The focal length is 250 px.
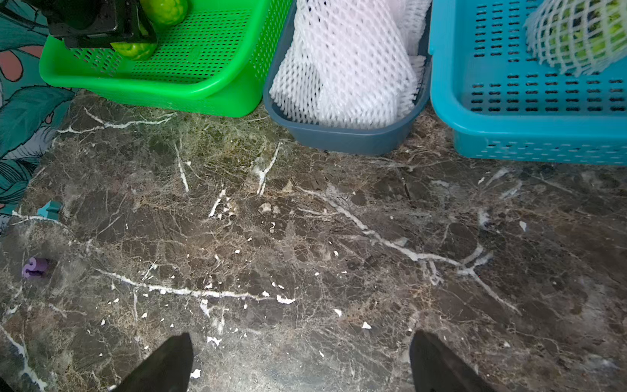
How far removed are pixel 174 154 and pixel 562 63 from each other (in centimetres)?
45.6

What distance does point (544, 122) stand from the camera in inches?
6.26

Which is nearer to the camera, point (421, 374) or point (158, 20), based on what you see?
point (421, 374)

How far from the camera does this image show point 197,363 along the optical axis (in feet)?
0.880

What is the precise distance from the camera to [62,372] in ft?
0.996

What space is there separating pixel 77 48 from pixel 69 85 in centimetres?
7.9

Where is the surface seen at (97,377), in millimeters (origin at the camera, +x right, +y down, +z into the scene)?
(-270, 211, 290)

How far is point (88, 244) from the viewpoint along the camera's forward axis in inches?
14.08

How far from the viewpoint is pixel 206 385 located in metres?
0.259

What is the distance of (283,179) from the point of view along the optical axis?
311 mm

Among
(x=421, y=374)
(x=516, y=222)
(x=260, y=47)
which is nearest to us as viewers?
(x=421, y=374)

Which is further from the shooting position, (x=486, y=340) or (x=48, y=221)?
(x=48, y=221)

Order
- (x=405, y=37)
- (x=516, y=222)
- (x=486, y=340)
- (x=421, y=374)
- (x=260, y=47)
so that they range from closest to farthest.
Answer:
1. (x=421, y=374)
2. (x=486, y=340)
3. (x=516, y=222)
4. (x=405, y=37)
5. (x=260, y=47)

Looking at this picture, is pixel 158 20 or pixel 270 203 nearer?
pixel 270 203

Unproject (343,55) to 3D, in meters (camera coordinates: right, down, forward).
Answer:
(0.026, -0.119, 0.238)

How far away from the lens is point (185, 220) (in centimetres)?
32.8

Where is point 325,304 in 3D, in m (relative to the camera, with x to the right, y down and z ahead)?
(0.011, 0.104, 0.258)

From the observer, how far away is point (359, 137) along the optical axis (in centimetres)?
24.1

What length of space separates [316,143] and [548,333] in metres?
0.254

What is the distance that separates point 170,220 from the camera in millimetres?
335

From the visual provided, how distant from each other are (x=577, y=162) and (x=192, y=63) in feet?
1.612

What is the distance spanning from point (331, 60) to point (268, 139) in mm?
130

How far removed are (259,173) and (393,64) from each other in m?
0.185
